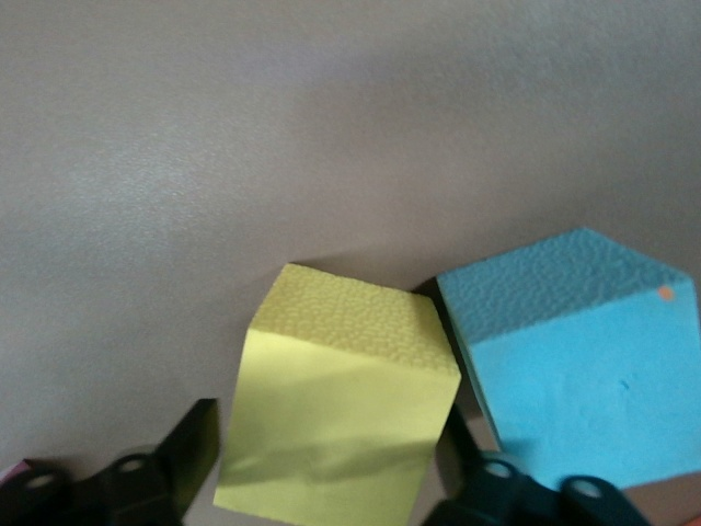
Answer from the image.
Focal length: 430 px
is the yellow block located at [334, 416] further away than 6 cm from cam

Yes

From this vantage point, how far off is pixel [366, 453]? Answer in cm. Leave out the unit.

12.2

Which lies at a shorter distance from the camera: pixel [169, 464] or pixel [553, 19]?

pixel [169, 464]

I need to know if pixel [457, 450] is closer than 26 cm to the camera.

Yes

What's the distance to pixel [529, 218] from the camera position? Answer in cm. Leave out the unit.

15.9

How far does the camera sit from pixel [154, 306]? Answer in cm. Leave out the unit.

17.4

